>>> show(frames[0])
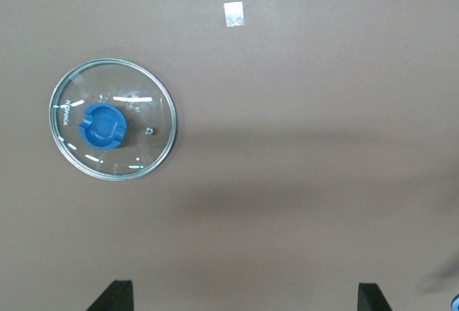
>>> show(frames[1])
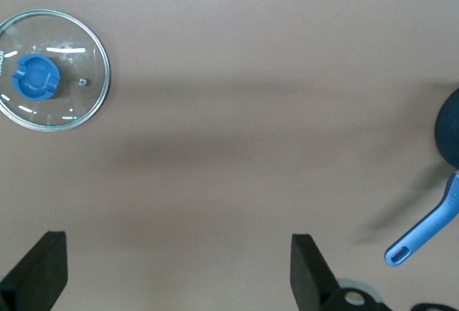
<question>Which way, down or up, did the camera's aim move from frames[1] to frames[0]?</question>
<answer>up</answer>
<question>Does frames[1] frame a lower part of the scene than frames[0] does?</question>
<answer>yes</answer>
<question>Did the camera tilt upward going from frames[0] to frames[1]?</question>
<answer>no</answer>
